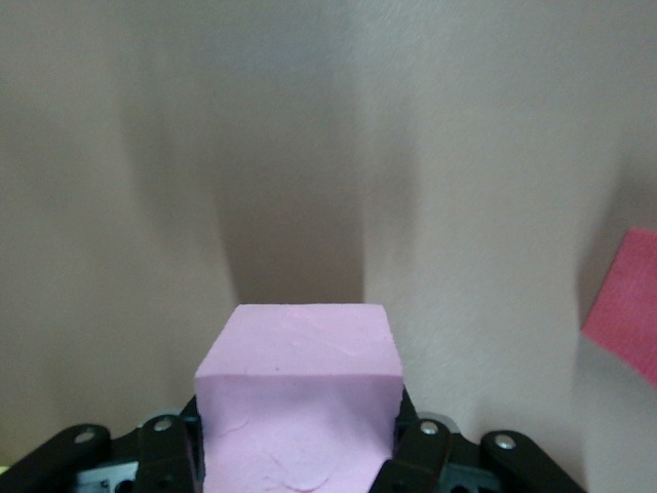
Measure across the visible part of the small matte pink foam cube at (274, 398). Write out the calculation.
Physical span ≈ 6.1 cm
Edge pixels: (197, 398), (400, 398)
Apparent span = 400 - 197 = 203 px
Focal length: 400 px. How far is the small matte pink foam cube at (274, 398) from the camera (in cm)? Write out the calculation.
Depth = focal length × physical span / apparent span = 400 × 6.1 / 203 = 12.0 cm
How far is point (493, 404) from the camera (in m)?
0.222
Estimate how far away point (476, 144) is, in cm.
19.4
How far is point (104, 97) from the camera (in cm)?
20.3
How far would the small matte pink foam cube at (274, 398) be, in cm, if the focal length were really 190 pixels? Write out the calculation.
Depth = focal length × physical span / apparent span = 190 × 6.1 / 203 = 5.7 cm
